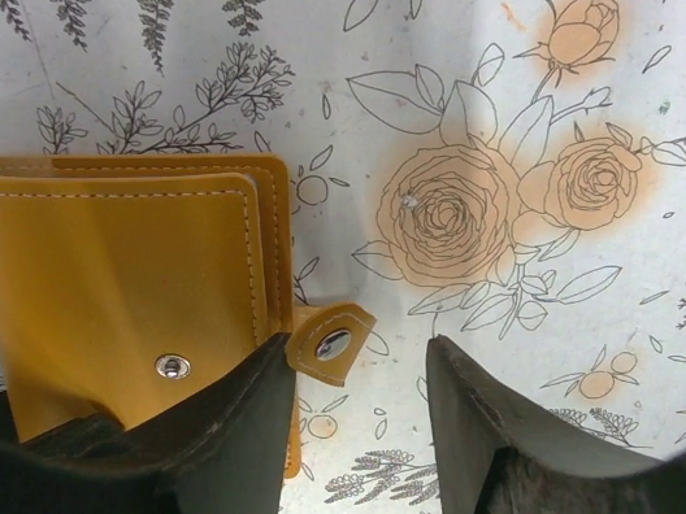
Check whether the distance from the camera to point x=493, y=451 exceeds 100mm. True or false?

False

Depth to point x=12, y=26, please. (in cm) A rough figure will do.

13cm from the camera.

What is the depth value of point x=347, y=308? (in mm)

161mm from the camera.

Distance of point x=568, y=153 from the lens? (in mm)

Looks like 151mm.

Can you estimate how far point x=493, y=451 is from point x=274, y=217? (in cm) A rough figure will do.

It's about 8cm.

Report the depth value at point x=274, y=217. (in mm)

137mm.

